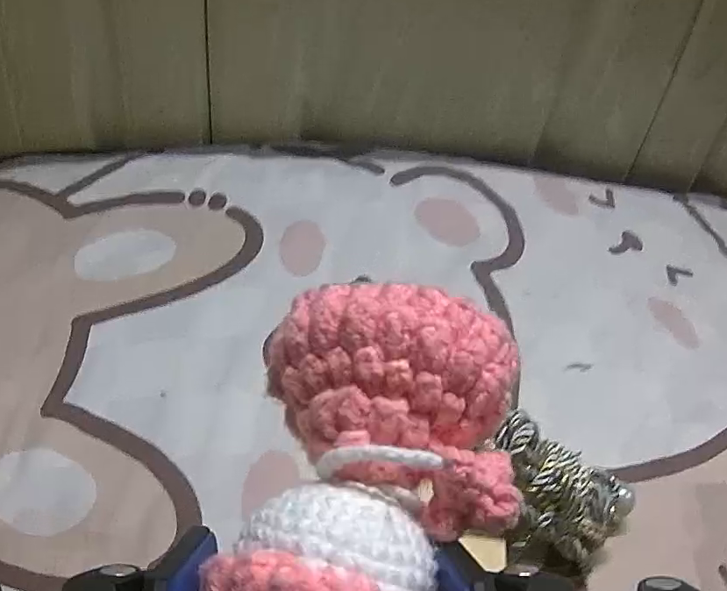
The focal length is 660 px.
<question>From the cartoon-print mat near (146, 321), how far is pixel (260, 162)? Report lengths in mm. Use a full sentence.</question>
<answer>Measured point to point, the cartoon-print mat near (146, 321) and pixel (260, 162) are 162mm apart.</answer>
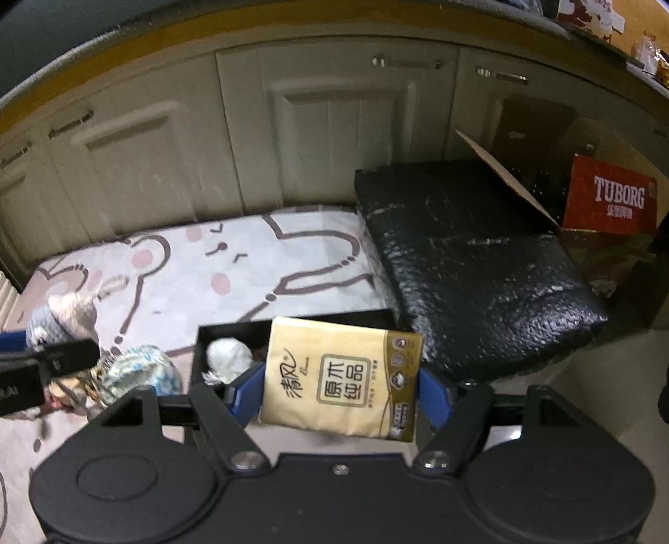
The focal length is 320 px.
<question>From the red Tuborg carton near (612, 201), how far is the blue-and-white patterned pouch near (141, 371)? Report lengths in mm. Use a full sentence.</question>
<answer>Measured point to point, the red Tuborg carton near (612, 201) and the blue-and-white patterned pouch near (141, 371) are 670mm apart.</answer>
